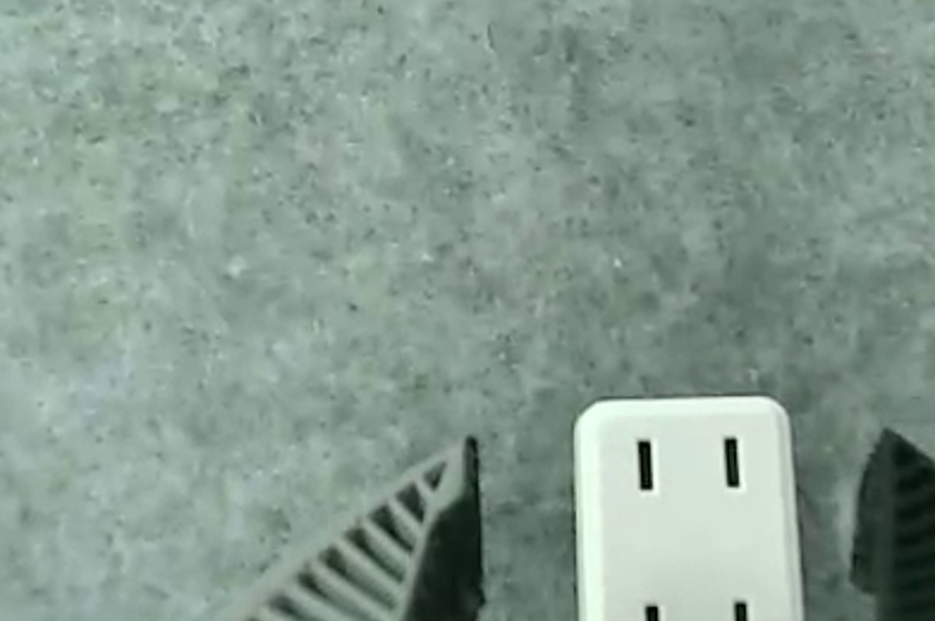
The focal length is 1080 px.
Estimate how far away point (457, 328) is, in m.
0.171
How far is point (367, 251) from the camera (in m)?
0.173
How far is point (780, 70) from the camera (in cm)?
18.8
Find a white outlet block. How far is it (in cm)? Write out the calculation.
Location: (687, 581)
Endpoints: (580, 614), (802, 607)
Apparent size = sqrt((802 - 580)^2 + (614 - 607)^2) = 222 px
Physical size: about 3.0 cm
Depth = focal length * physical size / apparent size = 1080 * 3.0 / 222 = 14.6 cm
